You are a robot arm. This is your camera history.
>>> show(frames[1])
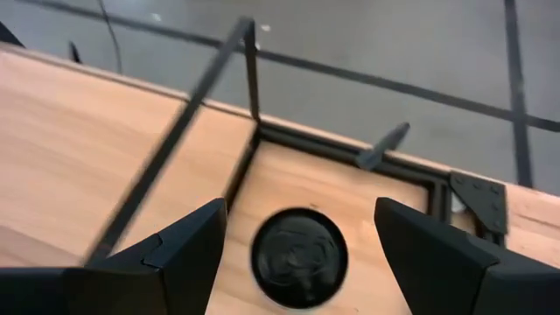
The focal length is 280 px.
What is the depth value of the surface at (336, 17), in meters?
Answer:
approx. 1.87 meters
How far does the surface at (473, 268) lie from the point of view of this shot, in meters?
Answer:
approx. 0.06 meters
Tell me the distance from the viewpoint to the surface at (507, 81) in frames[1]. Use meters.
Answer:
approx. 1.62 meters
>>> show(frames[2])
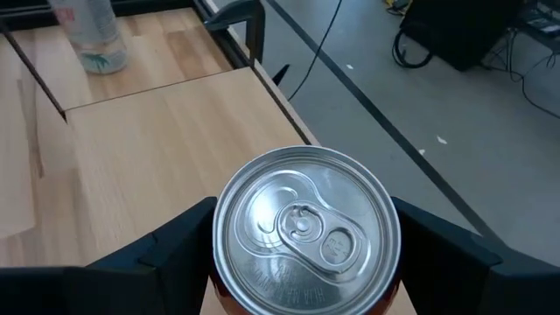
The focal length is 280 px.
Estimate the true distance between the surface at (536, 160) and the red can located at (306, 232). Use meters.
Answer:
approx. 2.14 meters
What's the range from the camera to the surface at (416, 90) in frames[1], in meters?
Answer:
approx. 1.57 meters
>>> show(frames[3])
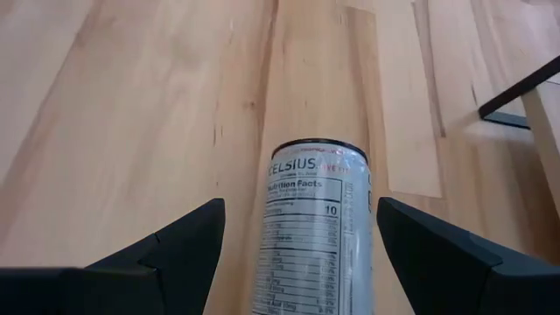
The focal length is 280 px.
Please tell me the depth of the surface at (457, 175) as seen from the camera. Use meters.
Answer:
approx. 0.21 meters
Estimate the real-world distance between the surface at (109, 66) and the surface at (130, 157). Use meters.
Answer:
approx. 0.07 meters
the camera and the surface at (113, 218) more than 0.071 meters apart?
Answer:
yes
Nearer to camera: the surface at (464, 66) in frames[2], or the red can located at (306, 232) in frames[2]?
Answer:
the red can located at (306, 232) in frames[2]
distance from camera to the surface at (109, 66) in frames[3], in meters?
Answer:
approx. 0.19 meters
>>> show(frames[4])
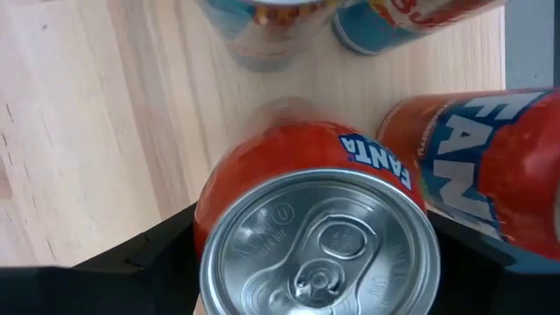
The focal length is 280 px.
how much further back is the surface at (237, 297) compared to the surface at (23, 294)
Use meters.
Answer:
approx. 0.04 meters
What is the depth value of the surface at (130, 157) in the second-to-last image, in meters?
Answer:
approx. 0.17 meters
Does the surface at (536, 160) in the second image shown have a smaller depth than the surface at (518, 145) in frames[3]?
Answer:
no
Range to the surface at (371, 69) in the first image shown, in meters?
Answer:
approx. 1.64 meters
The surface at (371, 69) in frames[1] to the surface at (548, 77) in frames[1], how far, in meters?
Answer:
approx. 1.03 meters
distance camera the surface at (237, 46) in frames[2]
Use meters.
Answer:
approx. 0.41 meters
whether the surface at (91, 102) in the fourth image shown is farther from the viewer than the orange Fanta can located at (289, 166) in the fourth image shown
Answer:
yes
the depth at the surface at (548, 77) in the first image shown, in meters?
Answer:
approx. 1.64 meters
